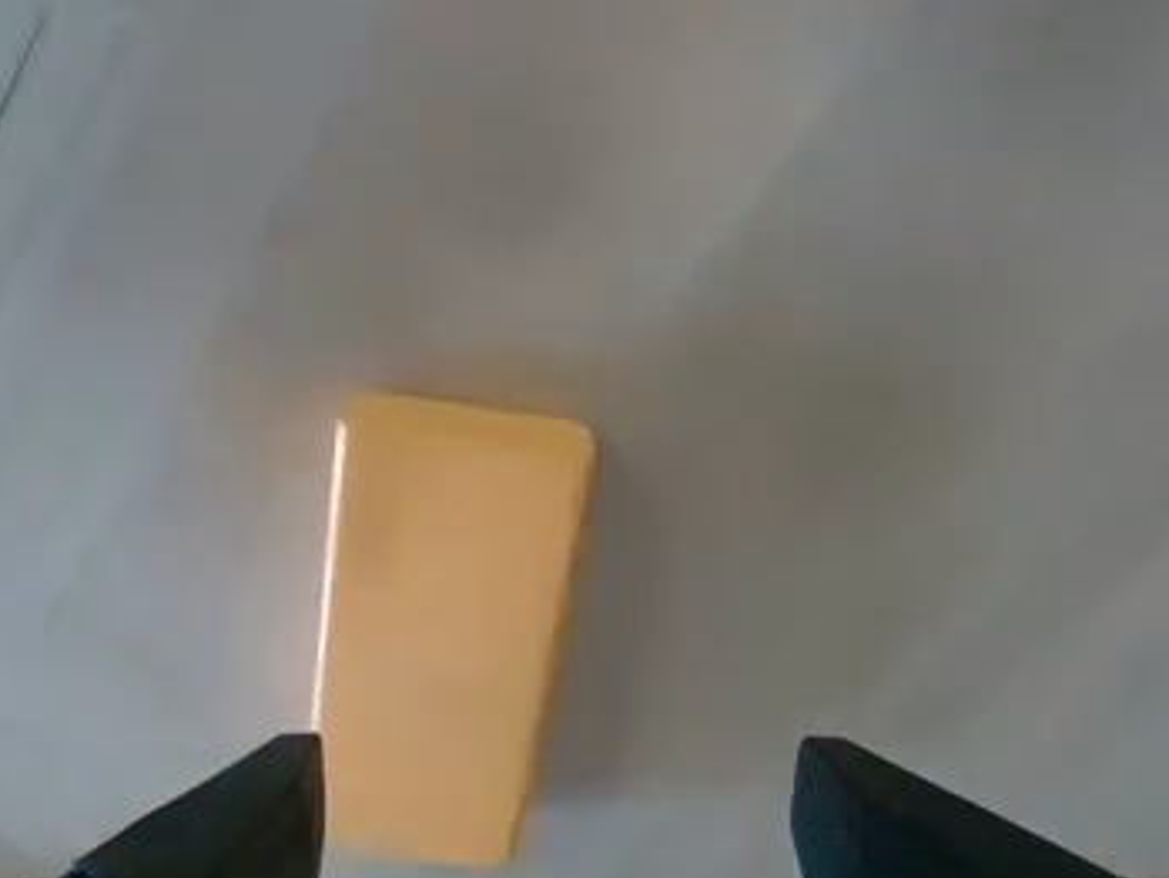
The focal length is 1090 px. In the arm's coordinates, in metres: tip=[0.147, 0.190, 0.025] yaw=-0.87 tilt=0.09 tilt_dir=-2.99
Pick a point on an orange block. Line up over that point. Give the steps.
Orange block: at (460, 480)
Spot straight below the gripper: (573, 660)
Error right in the image ≈ -0.014 m
Error up in the image ≈ 0.024 m
Image right, in the arm's axes = (cos(yaw), sin(yaw)) = (cos(-0.87), sin(-0.87)) = (0.645, -0.764)
Image up, in the arm's axes = (-sin(yaw), cos(yaw)) = (0.764, 0.645)
Move = error right × image right + error up × image up = -0.014 × (0.645, -0.764) + 0.024 × (0.764, 0.645) = (0.009, 0.026) m
New position = tip + move = (0.147, 0.190) + (0.009, 0.026) = (0.156, 0.216) m
Length of the move = √(0.009² + 0.026²) = 0.028 m
Lined up before the move (within 0.02 m)? 0.028 ≥ 0.02, so no
